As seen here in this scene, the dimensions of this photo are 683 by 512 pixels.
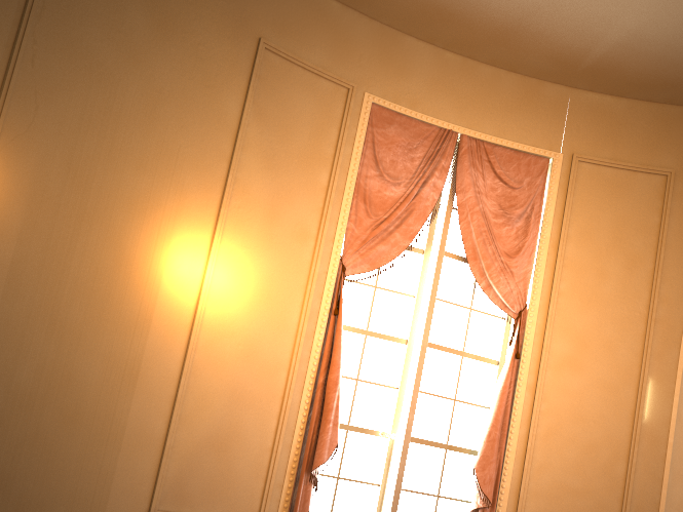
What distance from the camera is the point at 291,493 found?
17.5ft

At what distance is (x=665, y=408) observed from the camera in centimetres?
565

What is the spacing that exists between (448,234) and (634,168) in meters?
1.36

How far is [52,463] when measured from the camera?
4546mm

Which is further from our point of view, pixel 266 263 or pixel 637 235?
pixel 637 235

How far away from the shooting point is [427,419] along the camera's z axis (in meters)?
5.79

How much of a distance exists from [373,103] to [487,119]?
0.81m

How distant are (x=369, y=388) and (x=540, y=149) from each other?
2.00 m

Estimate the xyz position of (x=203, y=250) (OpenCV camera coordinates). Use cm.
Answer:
(-77, -2, 521)

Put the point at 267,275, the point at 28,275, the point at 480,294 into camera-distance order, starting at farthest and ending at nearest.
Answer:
the point at 480,294 > the point at 267,275 > the point at 28,275

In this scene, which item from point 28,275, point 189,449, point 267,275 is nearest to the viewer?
point 28,275

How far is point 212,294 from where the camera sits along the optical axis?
5.22m

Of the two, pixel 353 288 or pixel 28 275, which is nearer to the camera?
pixel 28 275

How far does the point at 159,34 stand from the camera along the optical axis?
508 cm

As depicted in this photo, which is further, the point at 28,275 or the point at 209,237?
the point at 209,237

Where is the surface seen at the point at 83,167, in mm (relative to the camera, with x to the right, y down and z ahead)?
(-1274, -433, 4707)

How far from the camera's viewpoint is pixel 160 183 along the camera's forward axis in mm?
5050

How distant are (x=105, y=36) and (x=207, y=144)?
0.79 m

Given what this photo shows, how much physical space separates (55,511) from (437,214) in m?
2.90

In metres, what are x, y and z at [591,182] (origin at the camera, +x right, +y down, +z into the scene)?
(1.70, -0.51, 6.12)

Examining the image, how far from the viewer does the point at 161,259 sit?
5.03 m

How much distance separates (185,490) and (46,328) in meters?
1.19

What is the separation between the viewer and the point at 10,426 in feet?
14.4
